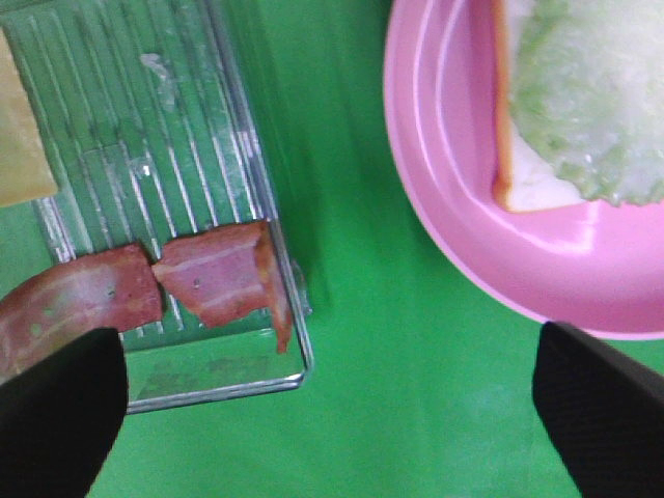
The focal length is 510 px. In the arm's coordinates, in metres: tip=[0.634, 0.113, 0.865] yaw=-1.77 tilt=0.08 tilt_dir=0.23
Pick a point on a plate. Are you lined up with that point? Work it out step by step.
Plate: at (582, 265)
Where the gripper would land: (334, 213)
Error right in the image ≈ 0.116 m
Error up in the image ≈ -0.017 m
Image right, in the arm's axes = (cos(yaw), sin(yaw)) = (cos(-1.77), sin(-1.77)) = (-0.198, -0.980)
Image up, in the arm's axes = (-sin(yaw), cos(yaw)) = (0.980, -0.198)
Move = error right × image right + error up × image up = 0.116 × (-0.198, -0.980) + (-0.017) × (0.980, -0.198) = (-0.040, -0.110) m
New position = tip + move = (0.634, 0.113) + (-0.040, -0.110) = (0.594, 0.003) m
Distance to move = √((-0.040)² + (-0.110)²) = 0.117 m
Lined up (within 0.02 m)? 0.117 ≥ 0.02, so no
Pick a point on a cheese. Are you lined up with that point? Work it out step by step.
Cheese: at (26, 178)
Where the gripper would land: (334, 213)
Error right in the image ≈ -0.144 m
Error up in the image ≈ 0.015 m
Image right, in the arm's axes = (cos(yaw), sin(yaw)) = (cos(-1.77), sin(-1.77)) = (-0.198, -0.980)
Image up, in the arm's axes = (-sin(yaw), cos(yaw)) = (0.980, -0.198)
Move = error right × image right + error up × image up = -0.144 × (-0.198, -0.980) + 0.015 × (0.980, -0.198) = (0.043, 0.138) m
New position = tip + move = (0.634, 0.113) + (0.043, 0.138) = (0.677, 0.251) m
Distance to move = √(0.043² + 0.138²) = 0.145 m
Lined up (within 0.02 m)? 0.145 ≥ 0.02, so no
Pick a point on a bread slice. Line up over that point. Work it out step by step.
Bread slice: at (526, 184)
Where the gripper would land: (334, 213)
Error right in the image ≈ 0.081 m
Error up in the image ≈ 0.023 m
Image right, in the arm's axes = (cos(yaw), sin(yaw)) = (cos(-1.77), sin(-1.77)) = (-0.198, -0.980)
Image up, in the arm's axes = (-sin(yaw), cos(yaw)) = (0.980, -0.198)
Move = error right × image right + error up × image up = 0.081 × (-0.198, -0.980) + 0.023 × (0.980, -0.198) = (0.007, -0.084) m
New position = tip + move = (0.634, 0.113) + (0.007, -0.084) = (0.641, 0.029) m
Distance to move = √(0.007² + (-0.084)²) = 0.084 m
Lined up before moving (within 0.02 m)? 0.084 ≥ 0.02, so no
